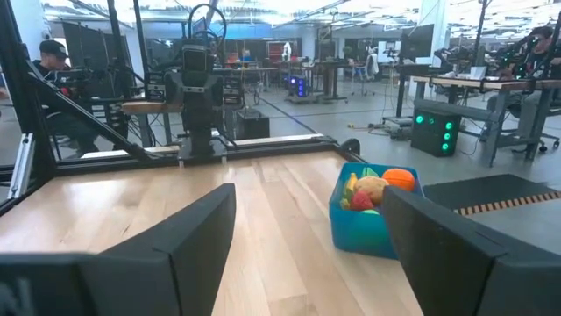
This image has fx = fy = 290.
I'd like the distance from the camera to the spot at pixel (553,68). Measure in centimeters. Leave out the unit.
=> 282.8
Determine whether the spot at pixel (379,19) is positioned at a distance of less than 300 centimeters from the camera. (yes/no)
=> no
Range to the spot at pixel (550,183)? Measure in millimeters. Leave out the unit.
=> 2568
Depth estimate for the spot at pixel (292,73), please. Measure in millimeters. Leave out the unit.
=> 5294
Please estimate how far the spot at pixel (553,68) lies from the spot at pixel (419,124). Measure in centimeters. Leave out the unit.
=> 131.8
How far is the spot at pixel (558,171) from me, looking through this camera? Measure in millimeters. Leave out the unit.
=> 2805
